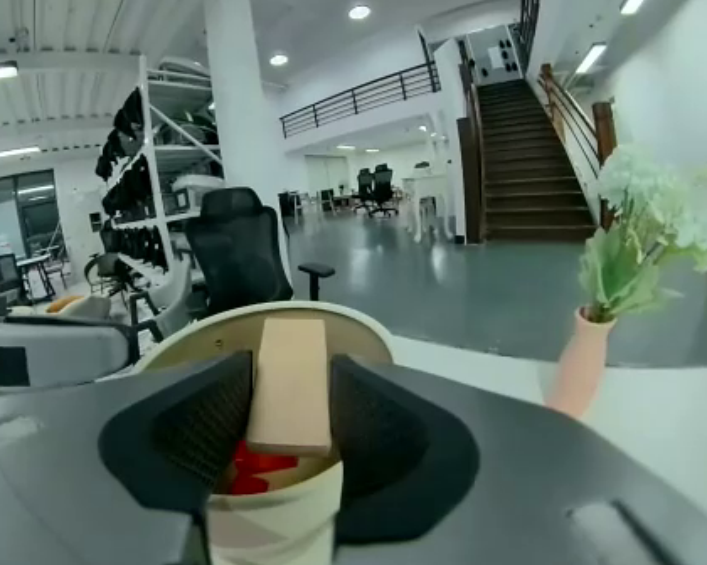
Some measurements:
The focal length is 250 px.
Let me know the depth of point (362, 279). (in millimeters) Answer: approximately 2203 millimeters
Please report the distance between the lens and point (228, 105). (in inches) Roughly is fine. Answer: approximately 44 inches
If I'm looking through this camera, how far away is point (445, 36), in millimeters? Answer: approximately 3882 millimeters
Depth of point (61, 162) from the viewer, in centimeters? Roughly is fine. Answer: approximately 225 centimeters
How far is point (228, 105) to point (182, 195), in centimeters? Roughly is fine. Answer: approximately 63 centimeters
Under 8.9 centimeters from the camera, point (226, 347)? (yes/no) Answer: no
